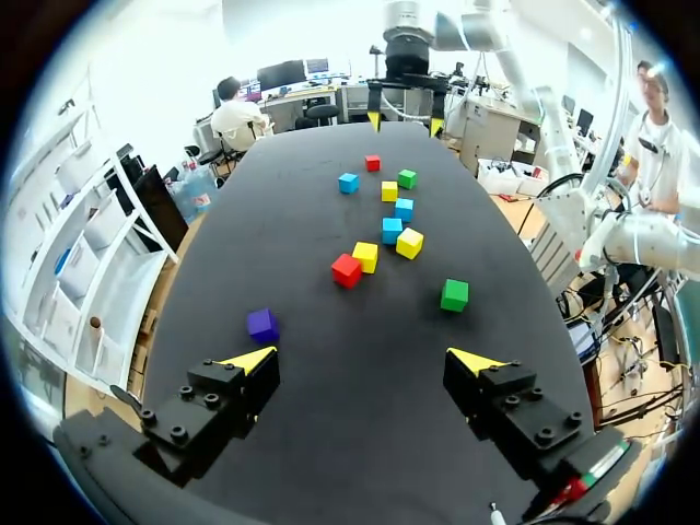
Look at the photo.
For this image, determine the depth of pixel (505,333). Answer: 261 millimetres
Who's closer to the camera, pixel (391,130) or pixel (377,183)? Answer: pixel (377,183)
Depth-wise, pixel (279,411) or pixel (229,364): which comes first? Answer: pixel (229,364)
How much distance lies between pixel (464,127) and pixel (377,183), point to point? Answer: 2164 millimetres
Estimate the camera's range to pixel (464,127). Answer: 1900 millimetres
